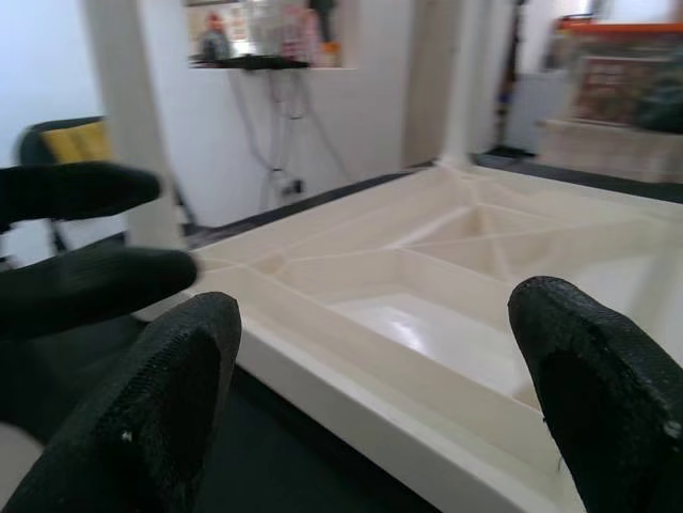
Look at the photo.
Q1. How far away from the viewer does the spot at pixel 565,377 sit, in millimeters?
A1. 77 mm

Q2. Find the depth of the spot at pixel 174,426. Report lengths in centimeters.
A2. 6.7 cm

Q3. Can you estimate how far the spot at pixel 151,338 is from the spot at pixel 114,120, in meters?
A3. 0.253 m

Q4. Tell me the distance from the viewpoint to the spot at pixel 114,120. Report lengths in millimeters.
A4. 277 mm

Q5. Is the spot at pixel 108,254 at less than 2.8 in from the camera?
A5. no

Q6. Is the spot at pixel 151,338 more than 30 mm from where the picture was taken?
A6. yes

